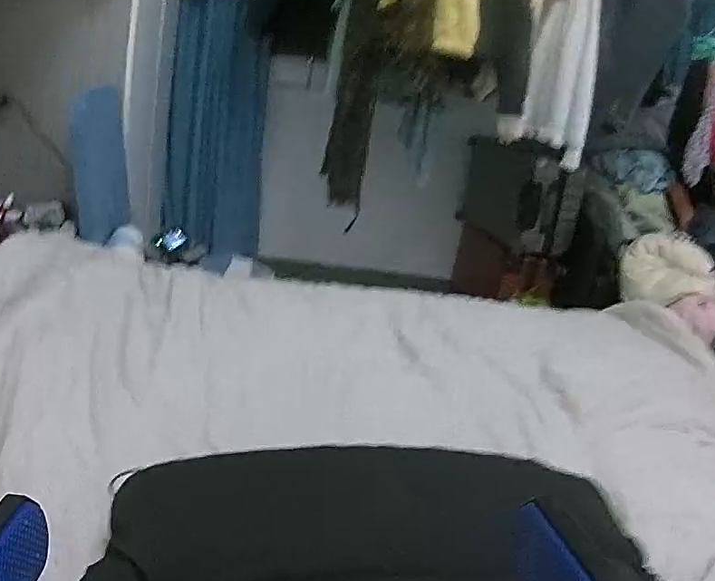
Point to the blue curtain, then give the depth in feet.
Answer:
(215,125), 7.4 ft
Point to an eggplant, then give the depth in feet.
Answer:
This image doesn't seem to have an eggplant in it.
